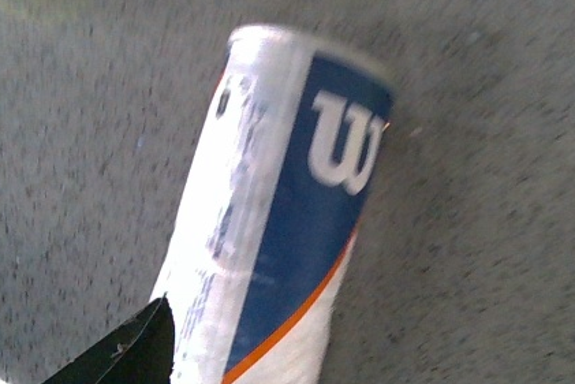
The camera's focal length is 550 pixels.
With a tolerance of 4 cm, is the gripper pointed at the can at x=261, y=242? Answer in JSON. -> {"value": false}
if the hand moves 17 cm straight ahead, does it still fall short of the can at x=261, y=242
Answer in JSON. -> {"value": false}
